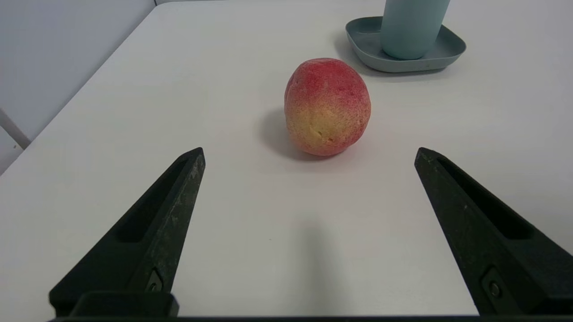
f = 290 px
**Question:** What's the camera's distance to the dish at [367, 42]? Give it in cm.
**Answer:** 39 centimetres

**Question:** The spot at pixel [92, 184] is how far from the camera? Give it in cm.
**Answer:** 23 centimetres

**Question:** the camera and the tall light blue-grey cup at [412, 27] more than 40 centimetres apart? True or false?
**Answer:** false

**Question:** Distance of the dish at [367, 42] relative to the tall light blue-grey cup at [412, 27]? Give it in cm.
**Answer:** 8 centimetres

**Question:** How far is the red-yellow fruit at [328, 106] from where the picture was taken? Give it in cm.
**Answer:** 21 centimetres

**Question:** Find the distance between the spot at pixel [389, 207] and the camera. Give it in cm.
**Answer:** 21 centimetres

